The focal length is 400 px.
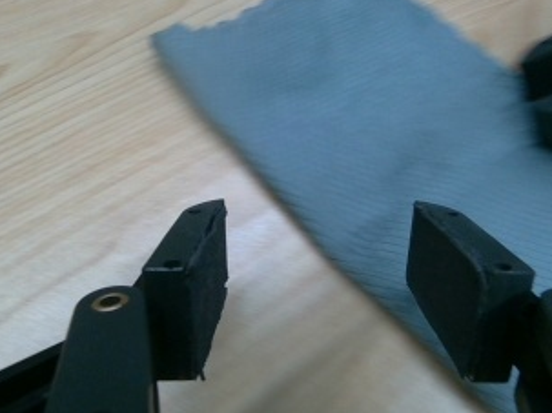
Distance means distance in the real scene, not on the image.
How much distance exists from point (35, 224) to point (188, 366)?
0.266 ft

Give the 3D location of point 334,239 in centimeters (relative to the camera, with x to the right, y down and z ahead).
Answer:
(1.9, 1.0, 12.6)

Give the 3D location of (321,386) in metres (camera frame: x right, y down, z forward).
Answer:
(0.012, 0.048, 0.104)

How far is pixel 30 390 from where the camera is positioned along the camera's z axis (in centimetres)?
6.4

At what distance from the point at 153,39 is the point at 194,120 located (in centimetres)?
5.0

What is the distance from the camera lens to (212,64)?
163 mm

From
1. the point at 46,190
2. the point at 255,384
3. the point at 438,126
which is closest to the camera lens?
the point at 255,384

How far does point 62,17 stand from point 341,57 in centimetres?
12.3

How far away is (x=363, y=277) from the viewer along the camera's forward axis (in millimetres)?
120

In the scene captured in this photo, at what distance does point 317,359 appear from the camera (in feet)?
0.353

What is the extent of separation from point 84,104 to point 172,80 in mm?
34

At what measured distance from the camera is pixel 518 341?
69 millimetres

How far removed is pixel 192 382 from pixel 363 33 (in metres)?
0.157

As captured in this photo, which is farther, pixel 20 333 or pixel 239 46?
pixel 239 46

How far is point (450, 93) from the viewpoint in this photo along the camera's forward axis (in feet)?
0.528

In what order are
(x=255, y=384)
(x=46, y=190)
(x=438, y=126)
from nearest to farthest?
(x=255, y=384), (x=46, y=190), (x=438, y=126)

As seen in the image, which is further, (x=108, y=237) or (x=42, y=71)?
(x=42, y=71)

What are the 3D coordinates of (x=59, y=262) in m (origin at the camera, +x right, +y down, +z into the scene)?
(-0.064, 0.017, 0.118)

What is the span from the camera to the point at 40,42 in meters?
0.165

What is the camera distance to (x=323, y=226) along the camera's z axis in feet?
0.420

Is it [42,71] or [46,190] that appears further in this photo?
[42,71]

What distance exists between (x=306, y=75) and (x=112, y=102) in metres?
0.077

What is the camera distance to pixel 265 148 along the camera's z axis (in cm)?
14.3
